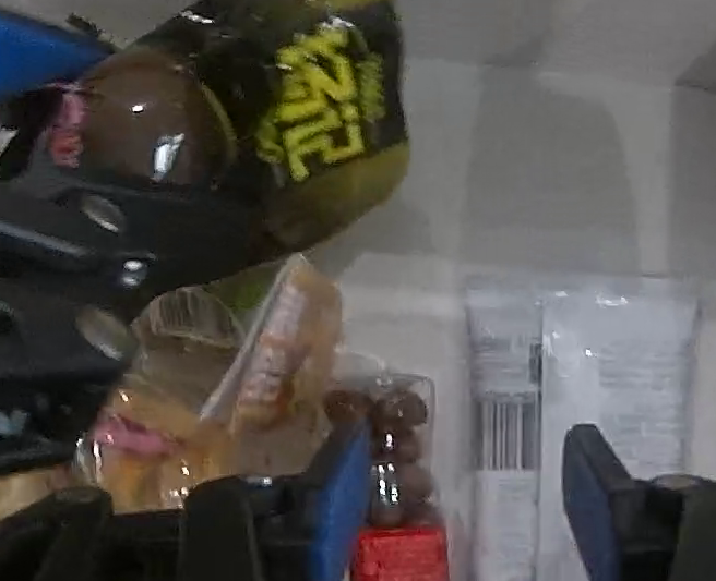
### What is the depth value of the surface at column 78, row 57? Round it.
The surface at column 78, row 57 sits about 15 cm away.

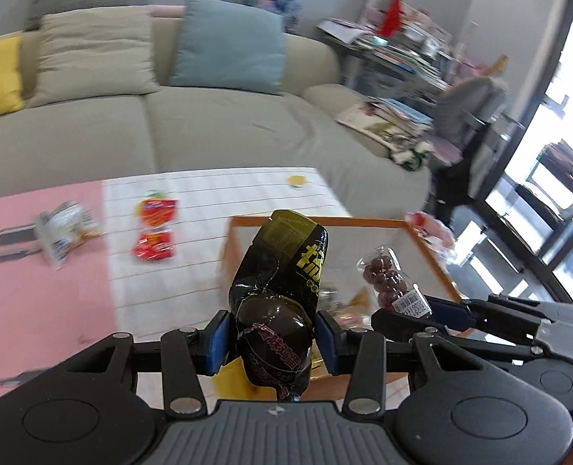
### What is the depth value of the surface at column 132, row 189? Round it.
The surface at column 132, row 189 sits about 50 cm away.

